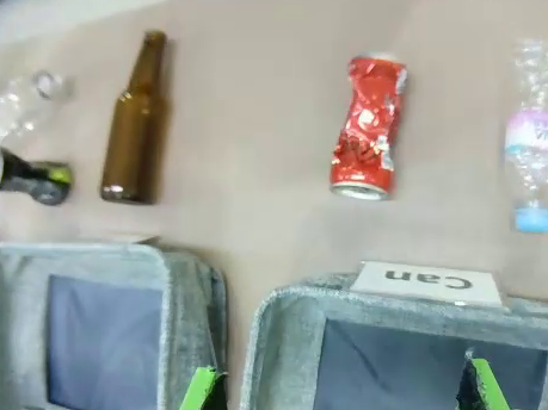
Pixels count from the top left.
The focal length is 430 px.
| the crushed red can at (361,163) breadth | 0.04 m |
